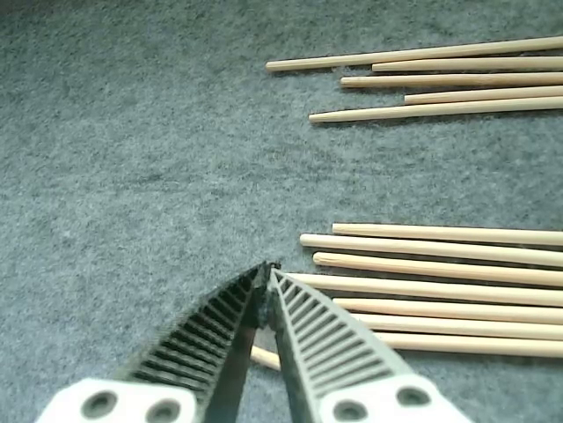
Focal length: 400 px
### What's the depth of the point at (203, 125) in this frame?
23.9 cm, roughly.

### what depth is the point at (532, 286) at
Roughly 15.7 cm from the viewpoint.

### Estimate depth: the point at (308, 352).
The point at (308, 352) sits about 9.1 cm away.

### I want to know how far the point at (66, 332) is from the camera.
I'd estimate 19.7 cm.

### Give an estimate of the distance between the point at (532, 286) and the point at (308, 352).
Around 11.4 cm.

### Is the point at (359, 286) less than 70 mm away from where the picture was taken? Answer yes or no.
No

